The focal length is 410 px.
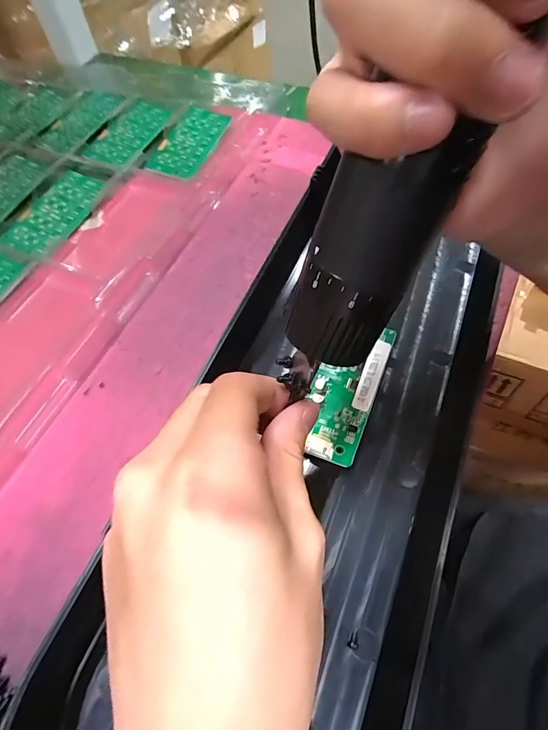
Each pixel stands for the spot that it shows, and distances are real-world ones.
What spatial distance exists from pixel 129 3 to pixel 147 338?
1.159 meters

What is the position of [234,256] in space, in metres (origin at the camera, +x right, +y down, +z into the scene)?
(-0.031, -0.084, 0.320)

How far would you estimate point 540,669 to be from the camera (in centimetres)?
29.0

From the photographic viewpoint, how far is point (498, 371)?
56.1cm

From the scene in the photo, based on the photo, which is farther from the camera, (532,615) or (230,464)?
(532,615)

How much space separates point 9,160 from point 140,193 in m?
0.150

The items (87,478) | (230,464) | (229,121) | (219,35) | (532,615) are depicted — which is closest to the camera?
(230,464)

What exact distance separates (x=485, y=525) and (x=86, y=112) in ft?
1.890

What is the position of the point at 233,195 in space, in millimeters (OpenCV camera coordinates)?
(-35, -146, 353)

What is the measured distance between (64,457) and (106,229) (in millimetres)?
200

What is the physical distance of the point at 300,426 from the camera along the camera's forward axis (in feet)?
0.528

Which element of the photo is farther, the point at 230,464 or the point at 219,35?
the point at 219,35

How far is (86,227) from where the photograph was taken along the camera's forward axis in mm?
350

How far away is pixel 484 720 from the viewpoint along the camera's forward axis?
0.282 metres

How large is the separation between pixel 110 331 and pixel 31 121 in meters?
0.313

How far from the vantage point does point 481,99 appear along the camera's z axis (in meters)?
0.085

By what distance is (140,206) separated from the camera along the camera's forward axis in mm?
356

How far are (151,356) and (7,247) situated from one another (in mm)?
171

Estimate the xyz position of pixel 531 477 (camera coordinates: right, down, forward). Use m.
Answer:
(0.500, 0.219, 0.801)

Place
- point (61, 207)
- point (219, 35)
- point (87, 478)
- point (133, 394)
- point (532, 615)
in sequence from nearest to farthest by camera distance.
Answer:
point (87, 478) < point (133, 394) < point (532, 615) < point (61, 207) < point (219, 35)

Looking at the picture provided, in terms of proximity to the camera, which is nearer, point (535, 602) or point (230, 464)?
point (230, 464)

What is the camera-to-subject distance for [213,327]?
286 mm

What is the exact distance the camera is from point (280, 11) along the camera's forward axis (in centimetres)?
145.2
